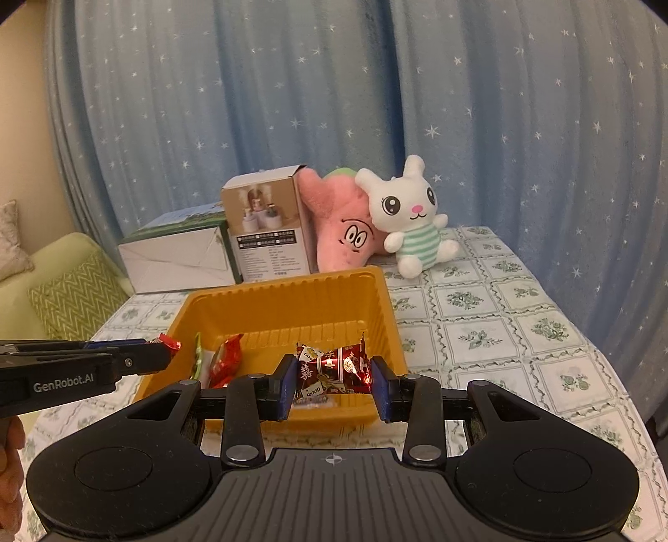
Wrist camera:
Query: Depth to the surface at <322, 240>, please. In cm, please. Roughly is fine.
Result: 52
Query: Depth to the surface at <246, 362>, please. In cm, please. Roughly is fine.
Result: 38
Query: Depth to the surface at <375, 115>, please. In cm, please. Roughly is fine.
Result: 57
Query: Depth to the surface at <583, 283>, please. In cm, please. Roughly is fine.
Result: 63
